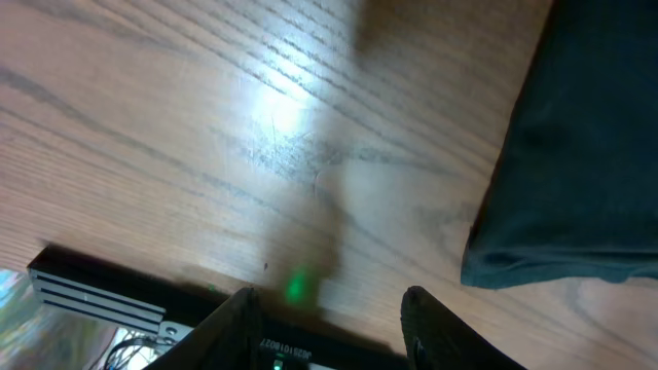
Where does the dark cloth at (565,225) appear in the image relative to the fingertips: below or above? above
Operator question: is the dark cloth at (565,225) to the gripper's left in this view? no
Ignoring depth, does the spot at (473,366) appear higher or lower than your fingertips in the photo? lower
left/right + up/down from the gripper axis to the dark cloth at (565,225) right 13.1 cm and down 2.9 cm
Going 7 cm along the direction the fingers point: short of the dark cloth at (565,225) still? yes
